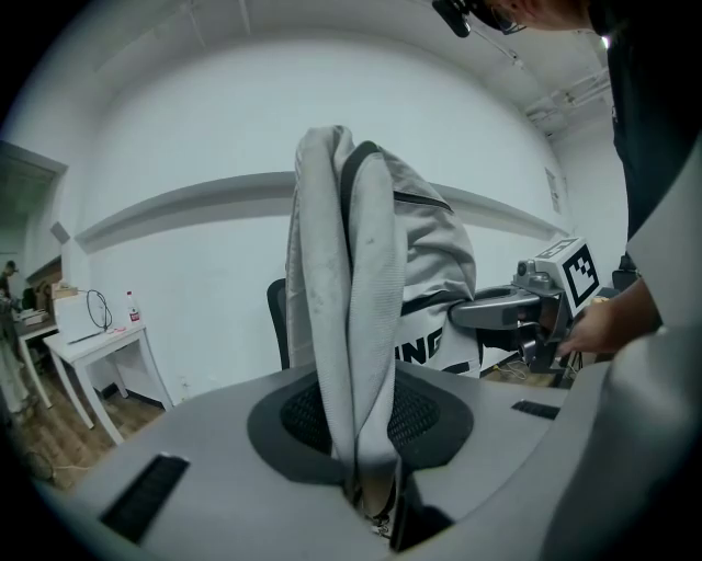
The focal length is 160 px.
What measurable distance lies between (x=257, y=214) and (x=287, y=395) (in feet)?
2.94

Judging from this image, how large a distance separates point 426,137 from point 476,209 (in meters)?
0.64

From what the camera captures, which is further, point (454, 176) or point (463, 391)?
point (454, 176)

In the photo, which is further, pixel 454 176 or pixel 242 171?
pixel 454 176

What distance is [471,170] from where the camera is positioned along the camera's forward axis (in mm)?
766

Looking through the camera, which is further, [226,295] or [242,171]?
[226,295]

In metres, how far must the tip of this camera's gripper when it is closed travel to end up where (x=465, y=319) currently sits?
0.13

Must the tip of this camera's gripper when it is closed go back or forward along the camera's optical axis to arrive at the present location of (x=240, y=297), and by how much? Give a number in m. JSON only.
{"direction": "forward", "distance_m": 0.633}

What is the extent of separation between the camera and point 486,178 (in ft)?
2.60

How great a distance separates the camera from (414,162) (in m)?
0.70

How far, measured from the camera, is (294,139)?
591 millimetres

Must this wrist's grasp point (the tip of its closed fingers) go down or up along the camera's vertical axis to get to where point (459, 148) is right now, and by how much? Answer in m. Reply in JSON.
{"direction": "up", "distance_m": 0.850}

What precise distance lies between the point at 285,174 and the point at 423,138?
75.2 centimetres

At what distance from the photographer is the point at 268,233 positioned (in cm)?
75.5

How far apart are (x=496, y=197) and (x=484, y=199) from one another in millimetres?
90

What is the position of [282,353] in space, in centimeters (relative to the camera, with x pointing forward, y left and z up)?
(64.4, 29.8, -31.7)

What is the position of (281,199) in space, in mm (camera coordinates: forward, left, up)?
(755, 359, 406)

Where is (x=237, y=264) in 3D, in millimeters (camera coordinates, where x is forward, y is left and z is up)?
(732, 575, 76)

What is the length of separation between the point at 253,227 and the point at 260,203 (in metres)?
0.13

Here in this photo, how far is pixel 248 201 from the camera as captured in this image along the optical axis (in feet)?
2.37

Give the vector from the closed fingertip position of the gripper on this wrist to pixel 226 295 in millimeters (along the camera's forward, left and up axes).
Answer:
(617, 650, -27)

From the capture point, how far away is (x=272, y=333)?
78.2 cm

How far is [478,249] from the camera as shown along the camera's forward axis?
1007 mm

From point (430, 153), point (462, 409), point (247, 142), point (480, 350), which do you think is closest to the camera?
point (462, 409)

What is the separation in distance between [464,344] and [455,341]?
0.048 feet

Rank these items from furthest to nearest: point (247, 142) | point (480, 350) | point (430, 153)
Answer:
point (430, 153)
point (247, 142)
point (480, 350)

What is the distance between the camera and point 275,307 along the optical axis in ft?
2.20
